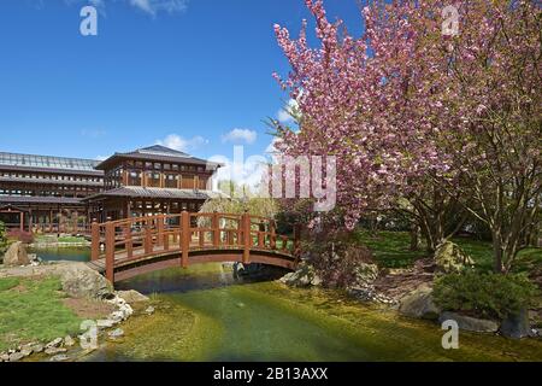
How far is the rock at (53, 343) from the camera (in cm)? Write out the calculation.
Endpoints: (45, 344), (62, 342)
True span ≈ 35.6 cm
Span in the image = √((62 - 45)² + (344 - 342)²) = 17 px
Focal length ≈ 390 px
Distance from the camera = focal length · true span / span in the image = 390 · 35.6 / 17 = 816.7 cm
